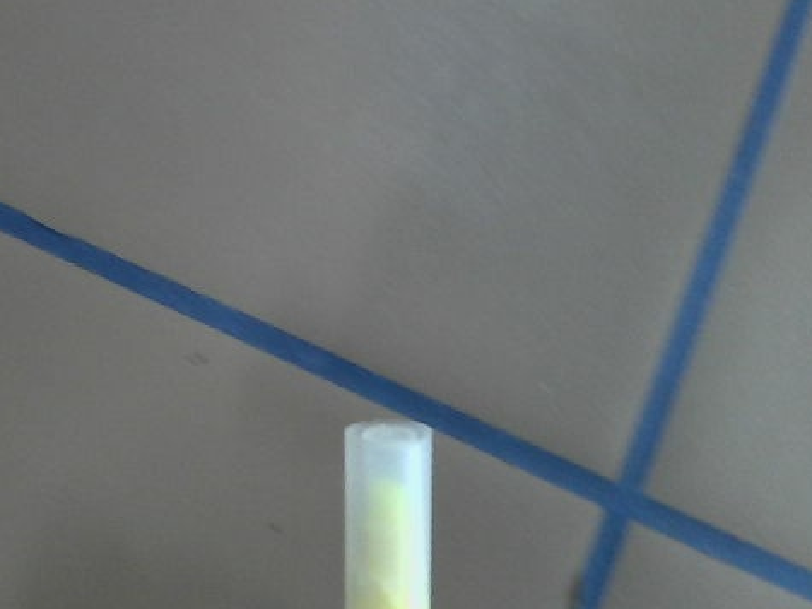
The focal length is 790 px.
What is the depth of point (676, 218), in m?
0.310
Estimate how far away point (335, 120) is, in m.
0.319
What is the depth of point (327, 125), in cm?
31.8
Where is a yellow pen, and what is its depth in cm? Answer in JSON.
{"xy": [388, 452], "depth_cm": 14.3}
